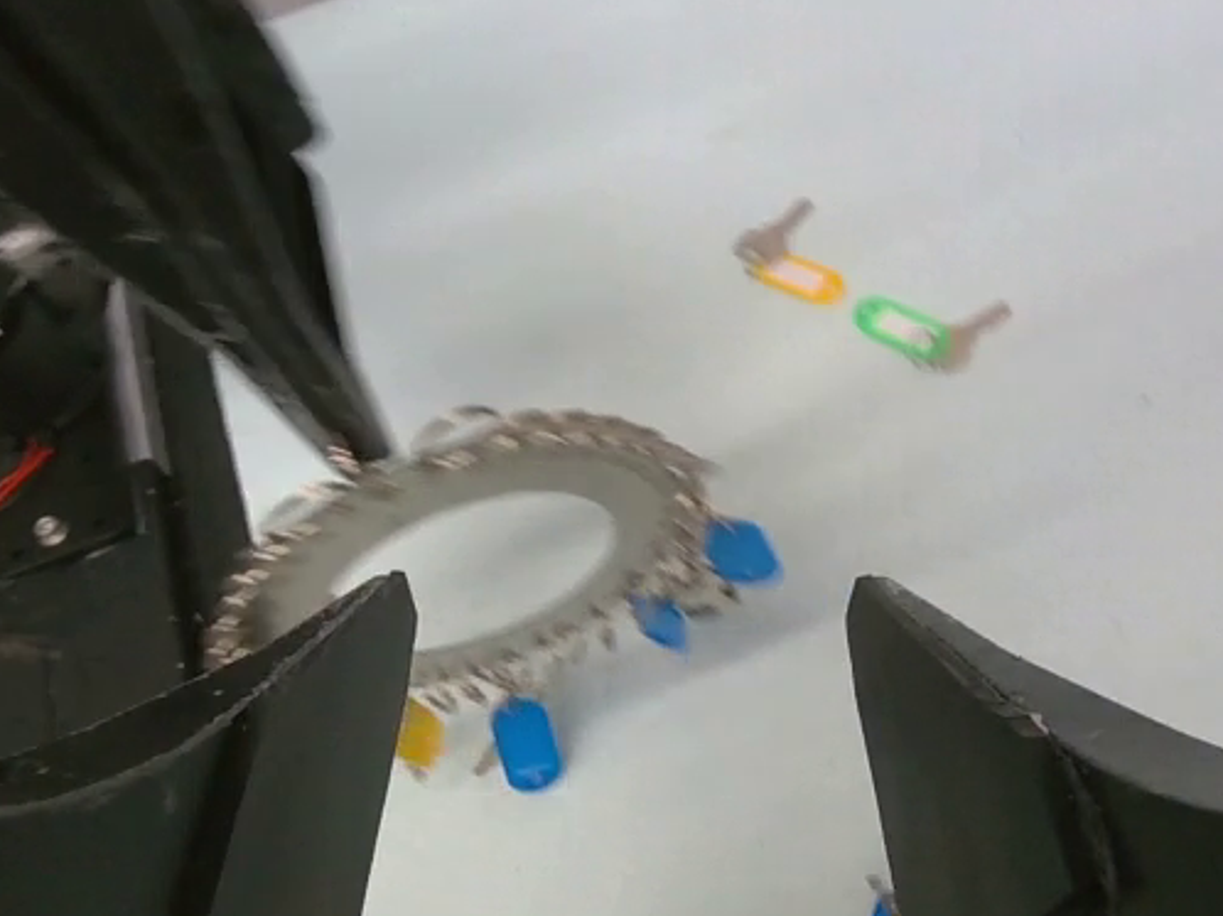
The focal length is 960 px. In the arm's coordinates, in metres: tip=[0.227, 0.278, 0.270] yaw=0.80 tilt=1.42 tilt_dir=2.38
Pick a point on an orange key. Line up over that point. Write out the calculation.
Orange key: pixel (787, 271)
Going straight down, the gripper lands at: (697, 868)
Offset right in the image ~ 0.058 m
Offset up in the image ~ 0.288 m
Image right, in the arm's axes = (cos(yaw), sin(yaw)) = (cos(0.80), sin(0.80)) = (0.697, 0.717)
Image up, in the arm's axes = (-sin(yaw), cos(yaw)) = (-0.717, 0.697)
Move = offset right * image right + offset up * image up = 0.058 * (0.697, 0.717) + 0.288 * (-0.717, 0.697) = (-0.166, 0.242) m
Goal = tip + move = (0.227, 0.278) + (-0.166, 0.242) = (0.061, 0.520) m
Distance to move = sqrt((-0.166)**2 + 0.242**2) = 0.293 m
Lined up before moving (within 0.02 m)? 0.293 >= 0.02, so no
